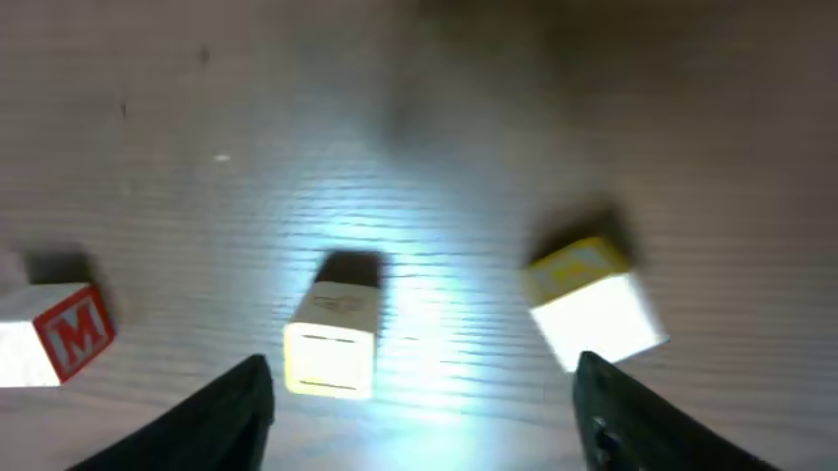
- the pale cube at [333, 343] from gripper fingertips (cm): 6.0
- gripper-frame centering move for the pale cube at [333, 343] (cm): left by 2.9 and down by 2.5
